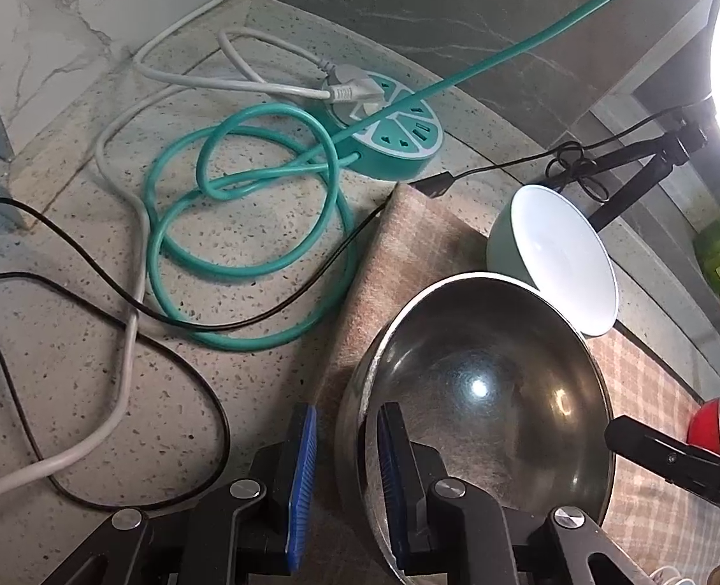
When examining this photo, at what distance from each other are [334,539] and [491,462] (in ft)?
0.28

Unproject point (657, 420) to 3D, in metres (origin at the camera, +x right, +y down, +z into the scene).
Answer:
(0.308, 0.126, 0.301)

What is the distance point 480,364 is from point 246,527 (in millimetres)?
146

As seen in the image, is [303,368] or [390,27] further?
[390,27]

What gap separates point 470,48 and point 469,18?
0.03m

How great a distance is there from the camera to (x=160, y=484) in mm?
166

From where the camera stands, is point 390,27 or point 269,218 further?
point 390,27

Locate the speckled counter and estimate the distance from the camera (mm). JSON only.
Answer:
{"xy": [36, 348], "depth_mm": 163}

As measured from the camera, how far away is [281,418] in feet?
0.68

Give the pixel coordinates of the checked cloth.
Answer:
(654, 418)

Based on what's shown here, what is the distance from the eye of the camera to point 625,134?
40.6 cm

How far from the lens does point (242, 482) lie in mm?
78

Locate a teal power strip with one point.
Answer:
(387, 125)

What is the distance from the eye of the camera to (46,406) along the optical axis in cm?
15.5

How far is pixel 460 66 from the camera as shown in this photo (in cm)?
32.9

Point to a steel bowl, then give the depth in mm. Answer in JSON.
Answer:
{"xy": [489, 399], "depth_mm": 186}

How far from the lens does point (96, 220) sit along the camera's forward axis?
0.21 m

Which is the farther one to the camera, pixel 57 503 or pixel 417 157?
pixel 417 157

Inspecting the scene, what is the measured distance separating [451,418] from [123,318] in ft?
0.60

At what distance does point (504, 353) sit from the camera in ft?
0.62

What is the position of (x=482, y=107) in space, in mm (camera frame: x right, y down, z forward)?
(125, -188, 352)
